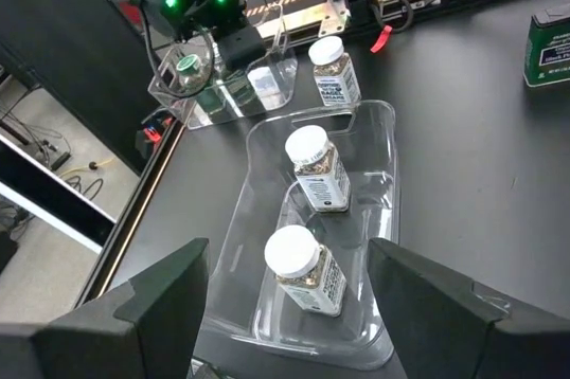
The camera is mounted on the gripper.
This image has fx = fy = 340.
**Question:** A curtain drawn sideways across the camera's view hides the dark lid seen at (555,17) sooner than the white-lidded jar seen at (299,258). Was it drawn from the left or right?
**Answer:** Right

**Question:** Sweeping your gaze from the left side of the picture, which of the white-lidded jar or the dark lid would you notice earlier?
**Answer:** The white-lidded jar

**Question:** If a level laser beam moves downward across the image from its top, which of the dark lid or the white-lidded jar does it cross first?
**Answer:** The dark lid

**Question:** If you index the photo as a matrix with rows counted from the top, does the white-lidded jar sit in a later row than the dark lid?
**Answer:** Yes

